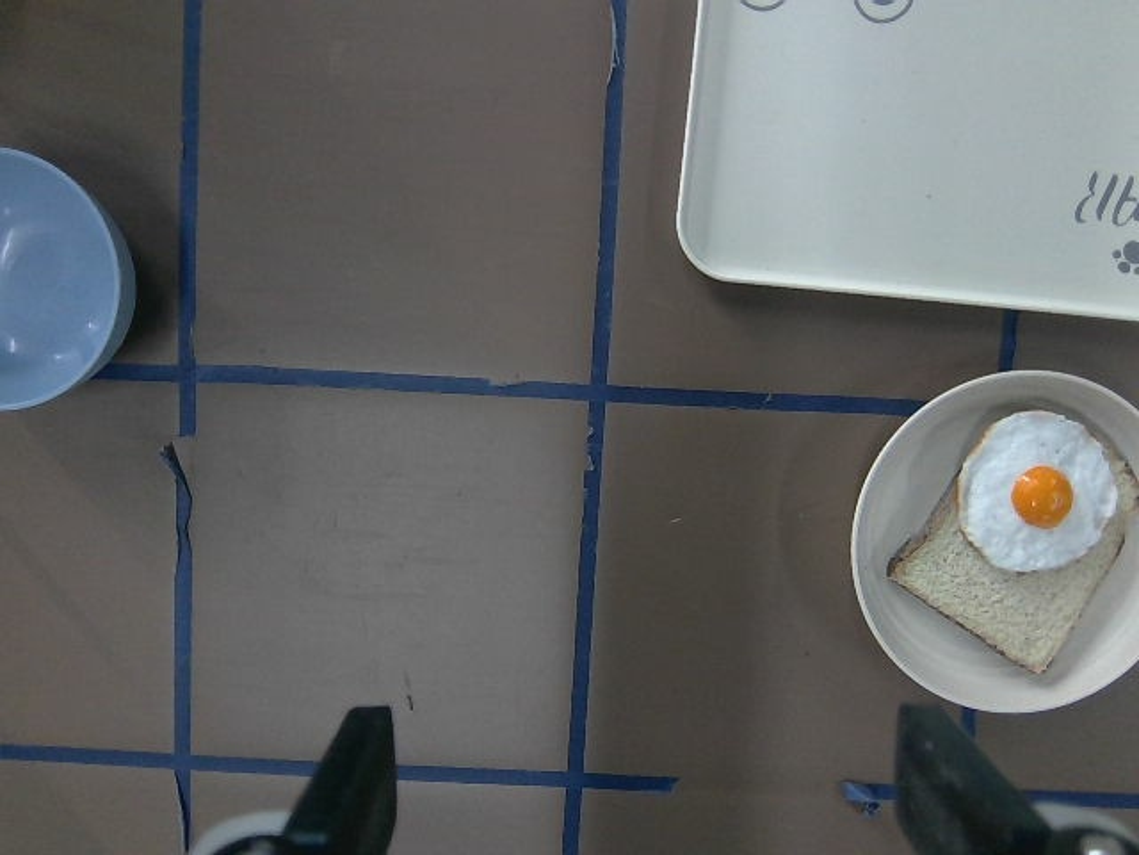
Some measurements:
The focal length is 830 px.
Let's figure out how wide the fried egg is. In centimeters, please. 9 centimetres
